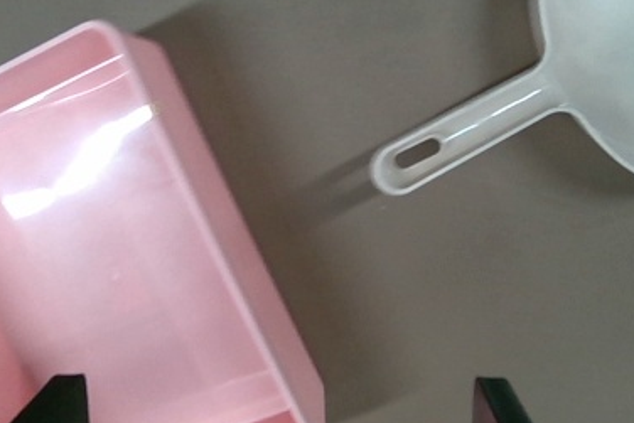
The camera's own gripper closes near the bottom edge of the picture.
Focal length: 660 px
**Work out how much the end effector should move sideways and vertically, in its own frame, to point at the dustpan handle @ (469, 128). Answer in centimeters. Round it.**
11 centimeters right; 6 centimeters up.

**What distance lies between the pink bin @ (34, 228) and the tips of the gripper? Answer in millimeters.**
~395 millimeters.

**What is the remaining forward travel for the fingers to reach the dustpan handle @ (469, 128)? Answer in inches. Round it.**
~12 inches.

